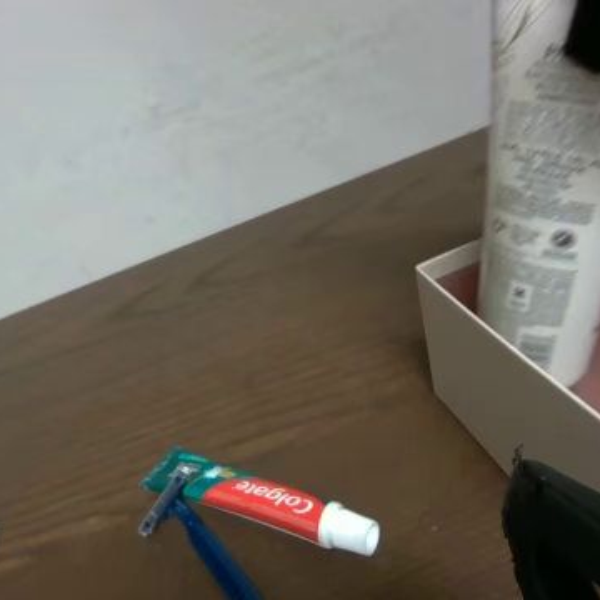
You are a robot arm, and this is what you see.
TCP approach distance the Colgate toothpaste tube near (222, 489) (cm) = 15
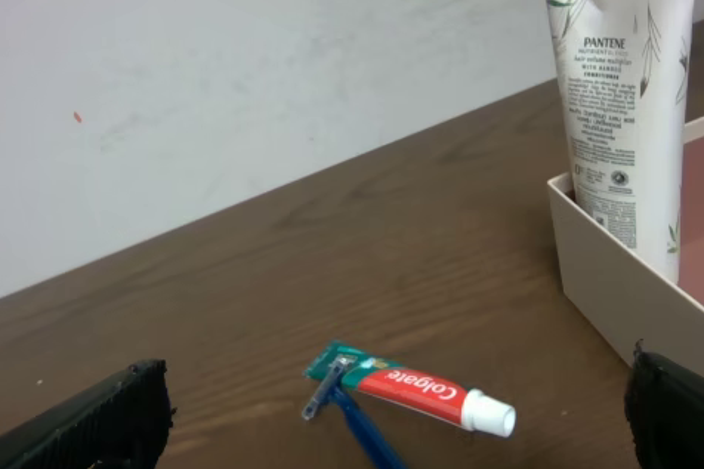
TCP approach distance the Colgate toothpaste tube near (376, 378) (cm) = 15
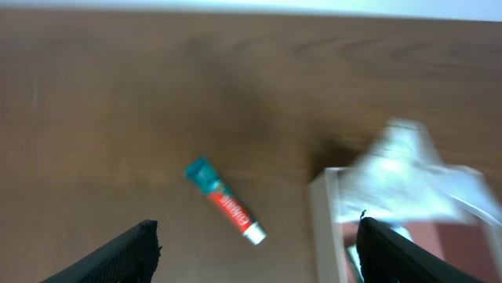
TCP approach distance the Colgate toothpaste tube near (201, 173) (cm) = 24
